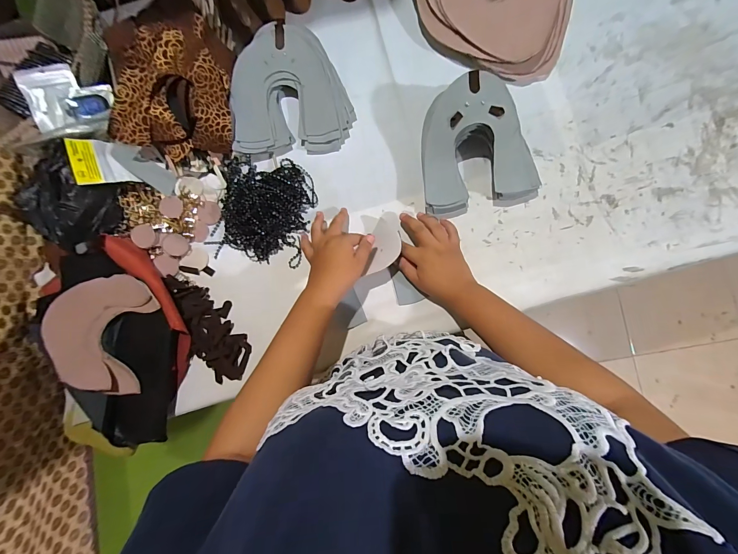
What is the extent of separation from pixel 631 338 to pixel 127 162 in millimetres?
1592

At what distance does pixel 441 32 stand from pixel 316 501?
603 mm

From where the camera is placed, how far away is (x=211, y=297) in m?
0.49

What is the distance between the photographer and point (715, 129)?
1.557 feet

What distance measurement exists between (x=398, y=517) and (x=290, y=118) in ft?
1.80

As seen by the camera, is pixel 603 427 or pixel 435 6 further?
pixel 435 6

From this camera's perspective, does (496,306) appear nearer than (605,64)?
Yes

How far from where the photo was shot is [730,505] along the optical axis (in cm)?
14.2

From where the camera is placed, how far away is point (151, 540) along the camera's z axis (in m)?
0.22

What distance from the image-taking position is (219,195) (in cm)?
50.3

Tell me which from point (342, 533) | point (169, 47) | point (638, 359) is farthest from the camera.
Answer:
point (638, 359)

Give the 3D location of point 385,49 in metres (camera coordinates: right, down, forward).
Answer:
(0.027, -0.371, 0.514)

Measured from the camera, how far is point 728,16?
0.49 metres

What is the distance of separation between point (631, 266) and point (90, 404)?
31.67 inches

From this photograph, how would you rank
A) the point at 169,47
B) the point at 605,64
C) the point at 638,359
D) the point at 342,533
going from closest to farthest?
the point at 342,533 → the point at 169,47 → the point at 605,64 → the point at 638,359

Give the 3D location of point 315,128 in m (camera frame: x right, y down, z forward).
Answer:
(-0.083, -0.232, 0.494)

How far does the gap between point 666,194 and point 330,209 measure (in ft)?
1.65

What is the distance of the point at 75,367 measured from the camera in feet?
1.47

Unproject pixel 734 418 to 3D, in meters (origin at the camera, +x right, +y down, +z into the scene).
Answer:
(1.326, 0.512, 1.144)

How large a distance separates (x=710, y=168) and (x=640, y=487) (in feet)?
1.87

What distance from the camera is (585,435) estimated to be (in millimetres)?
167

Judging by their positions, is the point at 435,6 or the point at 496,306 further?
the point at 435,6

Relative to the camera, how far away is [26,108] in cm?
47.5
